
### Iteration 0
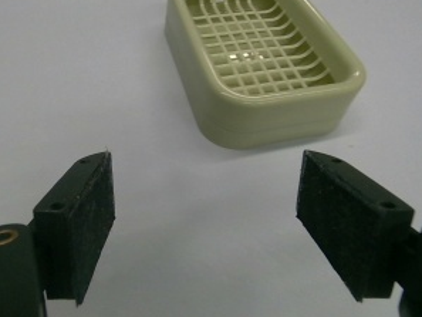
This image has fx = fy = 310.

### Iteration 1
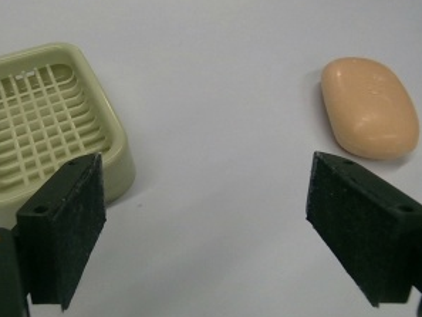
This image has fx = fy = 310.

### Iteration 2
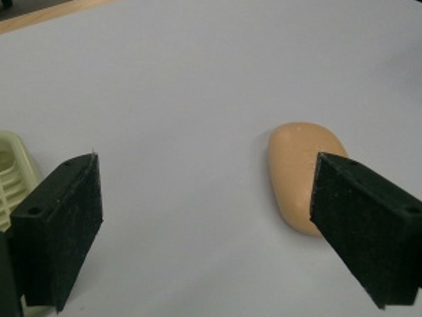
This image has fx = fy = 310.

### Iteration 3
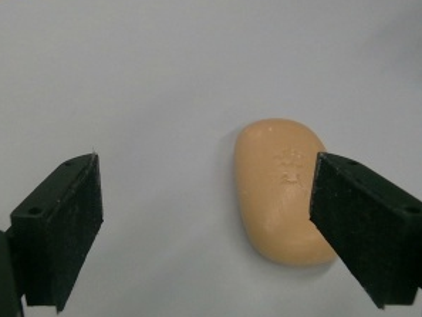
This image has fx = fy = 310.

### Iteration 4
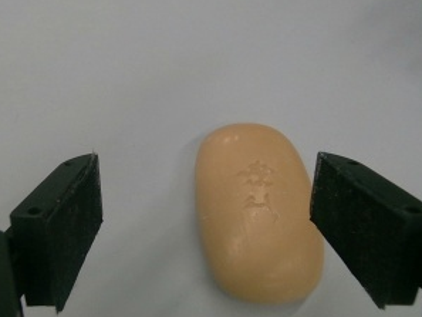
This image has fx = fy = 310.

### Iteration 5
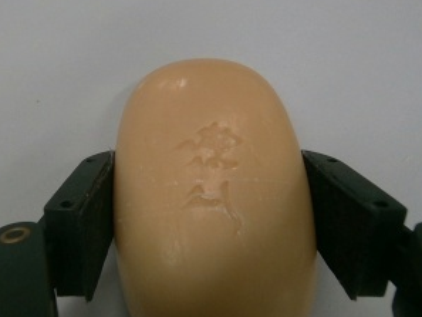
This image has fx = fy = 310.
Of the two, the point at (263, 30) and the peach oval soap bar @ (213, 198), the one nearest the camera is the peach oval soap bar @ (213, 198).
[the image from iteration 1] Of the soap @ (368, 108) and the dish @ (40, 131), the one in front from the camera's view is the dish.
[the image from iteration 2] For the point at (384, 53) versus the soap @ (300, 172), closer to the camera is the soap @ (300, 172).
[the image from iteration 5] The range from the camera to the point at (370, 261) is 72 mm.
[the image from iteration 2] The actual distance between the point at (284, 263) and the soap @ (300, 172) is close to 59 mm.
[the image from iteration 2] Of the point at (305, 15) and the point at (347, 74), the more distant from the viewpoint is the point at (305, 15).
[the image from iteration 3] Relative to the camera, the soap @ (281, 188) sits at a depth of 167 mm.
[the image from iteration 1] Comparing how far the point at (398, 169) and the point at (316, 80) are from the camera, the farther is the point at (316, 80).
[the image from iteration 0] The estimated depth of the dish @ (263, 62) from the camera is 186 mm.
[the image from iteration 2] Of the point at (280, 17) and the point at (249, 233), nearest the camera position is the point at (249, 233).
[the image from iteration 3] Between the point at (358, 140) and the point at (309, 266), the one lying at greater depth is the point at (358, 140).
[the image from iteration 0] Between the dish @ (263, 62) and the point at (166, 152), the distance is 80 mm.
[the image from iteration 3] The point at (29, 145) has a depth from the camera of 200 mm.
